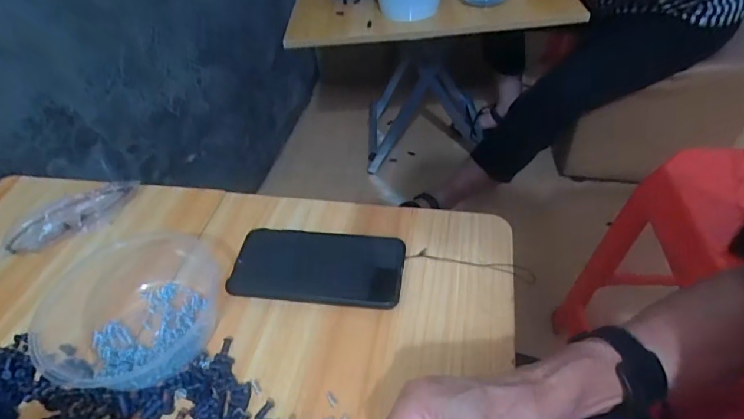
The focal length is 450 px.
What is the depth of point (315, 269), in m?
0.43
